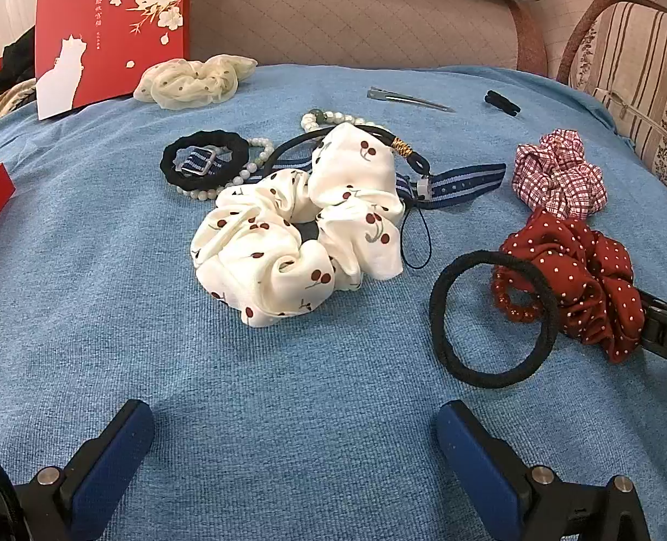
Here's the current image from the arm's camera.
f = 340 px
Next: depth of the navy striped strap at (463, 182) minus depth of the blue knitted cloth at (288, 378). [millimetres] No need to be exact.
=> Approximately 74 mm
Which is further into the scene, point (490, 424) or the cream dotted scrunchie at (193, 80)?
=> The cream dotted scrunchie at (193, 80)
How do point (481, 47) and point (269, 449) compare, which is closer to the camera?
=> Point (269, 449)
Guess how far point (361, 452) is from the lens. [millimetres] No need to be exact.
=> Approximately 93 mm
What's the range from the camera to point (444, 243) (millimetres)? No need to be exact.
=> Approximately 161 mm
